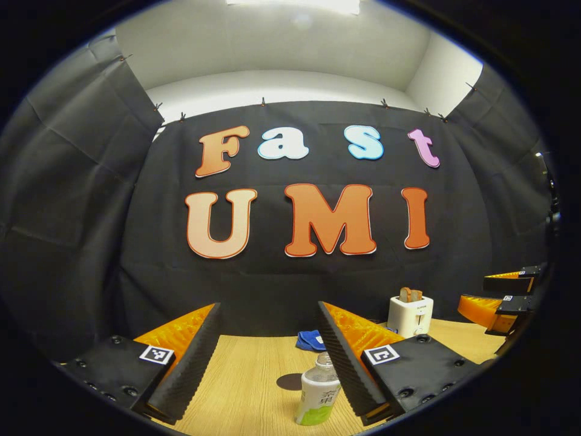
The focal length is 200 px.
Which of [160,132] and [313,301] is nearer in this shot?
[313,301]

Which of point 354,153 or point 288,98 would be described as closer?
point 354,153

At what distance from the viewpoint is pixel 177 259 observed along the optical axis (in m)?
0.69

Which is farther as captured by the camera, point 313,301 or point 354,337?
point 313,301

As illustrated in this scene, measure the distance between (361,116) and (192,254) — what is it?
48.43 inches

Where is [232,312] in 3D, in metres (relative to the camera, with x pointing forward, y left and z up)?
(0.638, 0.212, -0.412)

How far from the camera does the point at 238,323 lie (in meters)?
0.63

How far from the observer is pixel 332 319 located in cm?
11.2

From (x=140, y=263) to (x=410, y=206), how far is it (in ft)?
4.18

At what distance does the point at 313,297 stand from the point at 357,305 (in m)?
0.19

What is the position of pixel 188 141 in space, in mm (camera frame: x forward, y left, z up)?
(955, 592, 528)

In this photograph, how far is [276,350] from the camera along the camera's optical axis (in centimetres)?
51.0

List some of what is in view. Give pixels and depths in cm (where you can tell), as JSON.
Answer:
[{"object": "green-and-white label", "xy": [318, 393]}, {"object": "light wooden counter", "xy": [245, 375]}, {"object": "dark round coaster", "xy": [290, 381]}, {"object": "crumpled blue cloth", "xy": [310, 340], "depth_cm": 53.8}]

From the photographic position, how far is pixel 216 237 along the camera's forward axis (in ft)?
2.40

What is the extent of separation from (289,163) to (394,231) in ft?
1.88

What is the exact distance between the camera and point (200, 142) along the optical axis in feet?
3.10

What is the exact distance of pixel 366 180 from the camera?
2.645 ft

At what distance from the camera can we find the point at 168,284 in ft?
2.14
